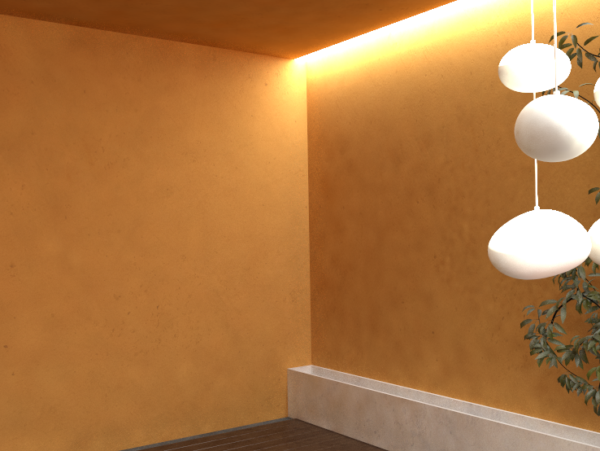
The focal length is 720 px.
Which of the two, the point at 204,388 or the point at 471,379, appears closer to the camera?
the point at 471,379

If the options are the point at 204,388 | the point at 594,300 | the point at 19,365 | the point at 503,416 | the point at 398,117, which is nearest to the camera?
the point at 594,300

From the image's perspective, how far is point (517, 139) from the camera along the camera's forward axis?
0.67 meters

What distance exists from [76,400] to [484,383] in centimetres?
277

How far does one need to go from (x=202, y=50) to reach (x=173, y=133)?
0.70m

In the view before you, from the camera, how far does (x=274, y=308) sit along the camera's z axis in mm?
5966

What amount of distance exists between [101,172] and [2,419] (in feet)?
5.78

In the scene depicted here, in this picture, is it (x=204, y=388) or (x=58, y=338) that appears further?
(x=204, y=388)

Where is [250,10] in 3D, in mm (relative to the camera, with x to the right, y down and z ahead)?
(-324, -1416, 4772)

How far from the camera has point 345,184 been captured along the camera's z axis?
18.9ft

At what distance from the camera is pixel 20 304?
4.84 m

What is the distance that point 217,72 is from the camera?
570 centimetres

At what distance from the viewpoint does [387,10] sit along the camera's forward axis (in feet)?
15.7

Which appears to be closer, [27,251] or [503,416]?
[503,416]

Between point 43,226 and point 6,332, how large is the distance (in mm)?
730

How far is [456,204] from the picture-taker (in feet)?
15.7

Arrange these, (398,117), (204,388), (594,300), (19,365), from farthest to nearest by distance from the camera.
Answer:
(204,388)
(398,117)
(19,365)
(594,300)

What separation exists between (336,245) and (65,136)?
223 cm

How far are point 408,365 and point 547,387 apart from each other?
1188 mm

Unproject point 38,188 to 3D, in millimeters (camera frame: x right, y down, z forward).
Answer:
(-1760, -250, 4919)

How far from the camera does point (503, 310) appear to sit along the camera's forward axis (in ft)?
14.6

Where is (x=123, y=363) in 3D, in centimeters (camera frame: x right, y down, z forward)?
(-127, 99, 523)

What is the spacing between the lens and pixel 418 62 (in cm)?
507
